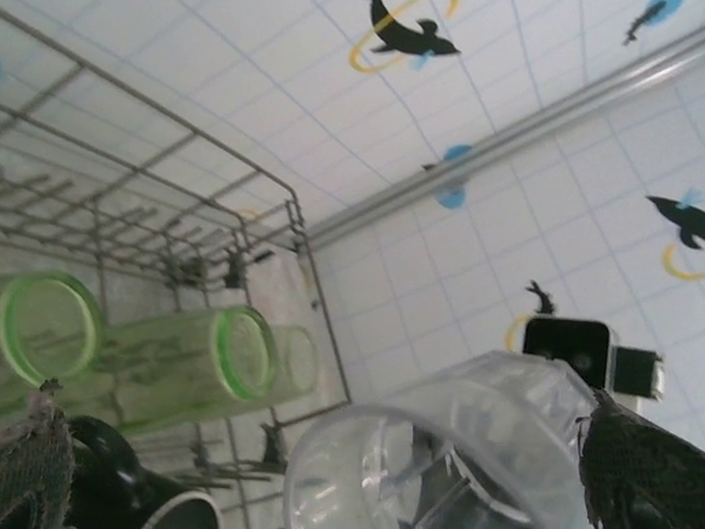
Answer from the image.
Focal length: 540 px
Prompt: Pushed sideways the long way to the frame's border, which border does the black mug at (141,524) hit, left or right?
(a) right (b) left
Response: a

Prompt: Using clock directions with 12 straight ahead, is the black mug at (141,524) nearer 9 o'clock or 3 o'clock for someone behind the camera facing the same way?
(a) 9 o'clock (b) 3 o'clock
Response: a

